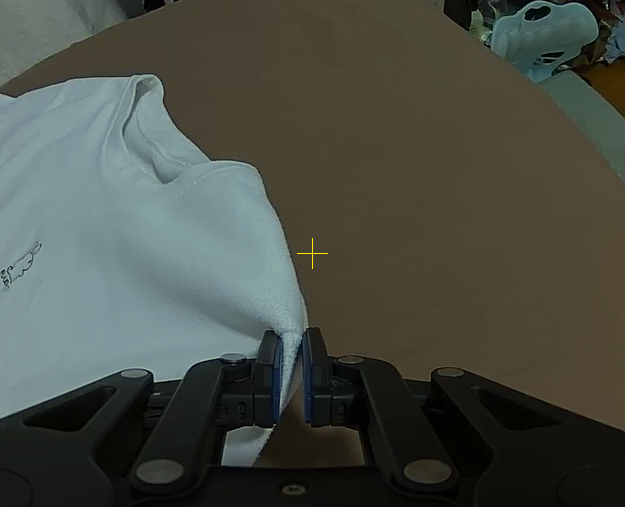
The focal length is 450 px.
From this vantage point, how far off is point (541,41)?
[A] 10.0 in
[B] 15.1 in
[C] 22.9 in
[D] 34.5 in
D
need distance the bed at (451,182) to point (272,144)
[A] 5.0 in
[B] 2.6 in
A
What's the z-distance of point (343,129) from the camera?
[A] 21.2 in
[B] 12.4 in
B
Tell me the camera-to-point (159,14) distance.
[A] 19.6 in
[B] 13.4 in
A
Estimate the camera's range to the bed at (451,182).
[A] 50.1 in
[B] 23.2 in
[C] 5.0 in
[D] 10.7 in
D
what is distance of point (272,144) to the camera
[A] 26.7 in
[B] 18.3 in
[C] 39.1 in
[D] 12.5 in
D
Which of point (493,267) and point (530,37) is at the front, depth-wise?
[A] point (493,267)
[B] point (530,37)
A
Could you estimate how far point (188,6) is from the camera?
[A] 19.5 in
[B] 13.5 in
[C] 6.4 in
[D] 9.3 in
A
